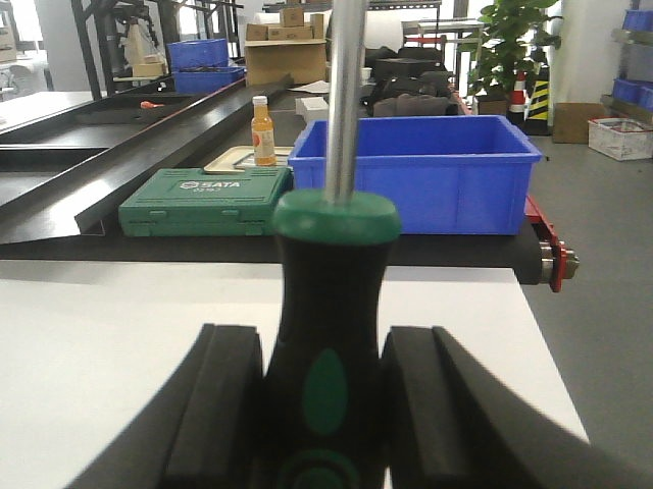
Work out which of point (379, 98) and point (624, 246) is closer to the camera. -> point (379, 98)
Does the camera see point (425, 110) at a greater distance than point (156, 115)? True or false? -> false
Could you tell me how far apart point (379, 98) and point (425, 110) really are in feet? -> about 1.9 feet
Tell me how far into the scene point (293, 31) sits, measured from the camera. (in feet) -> about 9.2 feet
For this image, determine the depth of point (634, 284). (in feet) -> about 7.2 feet
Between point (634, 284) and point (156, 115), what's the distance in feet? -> about 7.8 feet
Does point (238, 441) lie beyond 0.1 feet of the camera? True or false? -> true
